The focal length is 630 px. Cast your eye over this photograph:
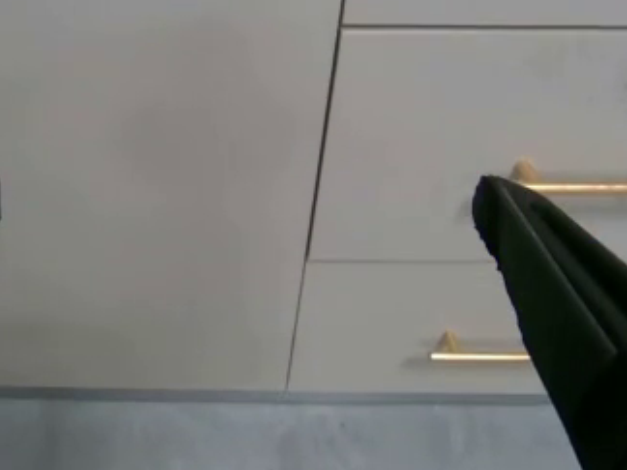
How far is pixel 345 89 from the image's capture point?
15.60 inches

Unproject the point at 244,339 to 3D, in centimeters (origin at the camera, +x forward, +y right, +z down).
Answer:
(56.5, -6.2, 9.3)

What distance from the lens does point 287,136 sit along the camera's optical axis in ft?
1.365

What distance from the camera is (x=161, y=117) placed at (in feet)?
1.287

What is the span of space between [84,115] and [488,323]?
38.5 cm

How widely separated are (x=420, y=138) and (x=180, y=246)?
0.190m

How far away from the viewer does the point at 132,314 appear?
0.528 metres

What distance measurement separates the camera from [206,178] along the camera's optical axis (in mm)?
433

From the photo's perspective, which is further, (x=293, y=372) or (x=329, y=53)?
(x=293, y=372)

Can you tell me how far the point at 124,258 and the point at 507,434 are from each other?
1.613ft

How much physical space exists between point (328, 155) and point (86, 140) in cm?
16.1

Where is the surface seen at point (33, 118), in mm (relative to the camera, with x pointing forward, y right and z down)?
(381, -179, -75)

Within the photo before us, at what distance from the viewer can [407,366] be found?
2.032 ft

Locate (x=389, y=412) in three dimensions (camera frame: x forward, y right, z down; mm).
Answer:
(750, 82, 200)

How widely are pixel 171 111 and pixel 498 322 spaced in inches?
13.65

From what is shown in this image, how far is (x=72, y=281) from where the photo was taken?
493mm

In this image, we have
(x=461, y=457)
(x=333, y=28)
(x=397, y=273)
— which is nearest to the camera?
(x=333, y=28)

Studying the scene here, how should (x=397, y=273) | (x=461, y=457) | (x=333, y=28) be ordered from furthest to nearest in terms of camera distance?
(x=461, y=457), (x=397, y=273), (x=333, y=28)

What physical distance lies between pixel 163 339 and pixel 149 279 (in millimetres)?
80

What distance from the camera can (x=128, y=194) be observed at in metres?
0.434

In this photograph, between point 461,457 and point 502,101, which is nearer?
point 502,101

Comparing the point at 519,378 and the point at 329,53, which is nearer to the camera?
the point at 329,53

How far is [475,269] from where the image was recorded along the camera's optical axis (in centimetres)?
53.0
